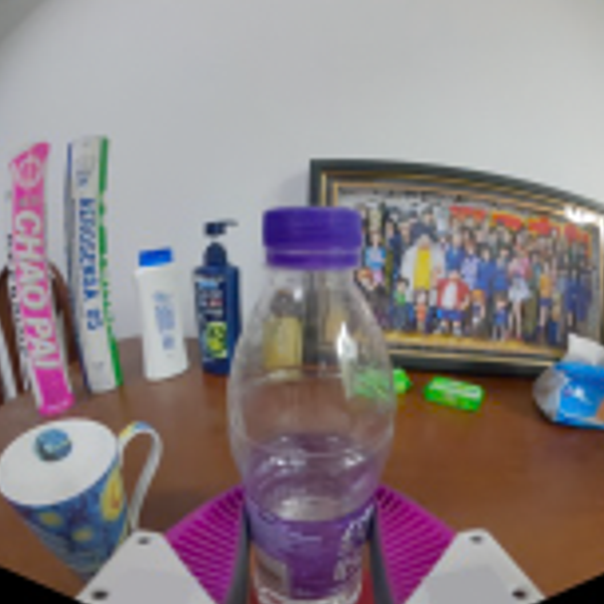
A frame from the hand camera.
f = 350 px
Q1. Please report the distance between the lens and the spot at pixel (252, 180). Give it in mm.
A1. The spot at pixel (252, 180) sits about 646 mm away.

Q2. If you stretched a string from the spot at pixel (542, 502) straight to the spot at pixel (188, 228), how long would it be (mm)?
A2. ~736 mm

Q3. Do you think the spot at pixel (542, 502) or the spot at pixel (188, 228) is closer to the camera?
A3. Going with the spot at pixel (542, 502).

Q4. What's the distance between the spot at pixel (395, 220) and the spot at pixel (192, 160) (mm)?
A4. Looks like 422 mm.

